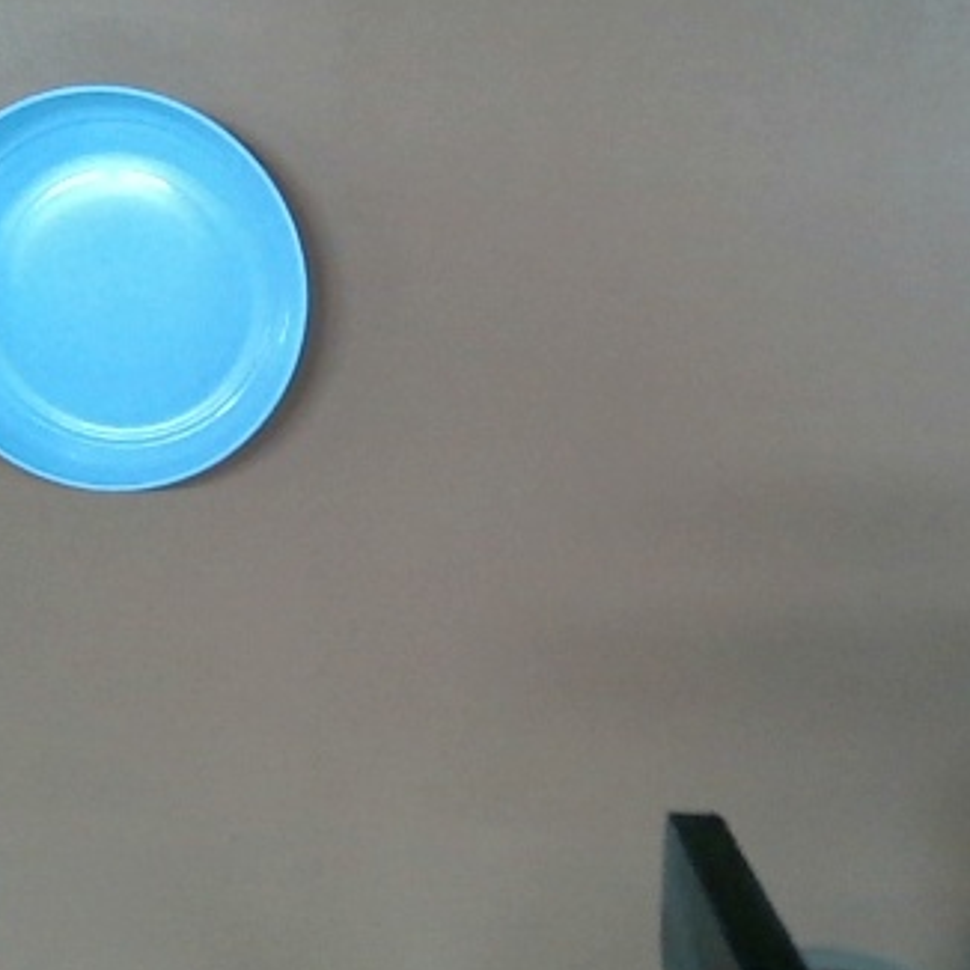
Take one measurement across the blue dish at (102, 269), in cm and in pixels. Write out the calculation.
Physical span ≈ 19.9 cm
Edge pixels: (107, 87), (107, 489)
Span in pixels = 489 − 87 = 402 px
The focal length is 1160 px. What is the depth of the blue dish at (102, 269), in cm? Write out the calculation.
Depth = focal length × physical span / span in pixels = 1160 × 19.9 / 402 = 57.4 cm
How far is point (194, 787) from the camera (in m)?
0.638
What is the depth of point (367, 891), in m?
0.648
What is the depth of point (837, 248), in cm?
57.5
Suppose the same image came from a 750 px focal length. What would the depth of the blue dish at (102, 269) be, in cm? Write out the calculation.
Depth = focal length × physical span / span in pixels = 750 × 19.9 / 402 = 37.1 cm
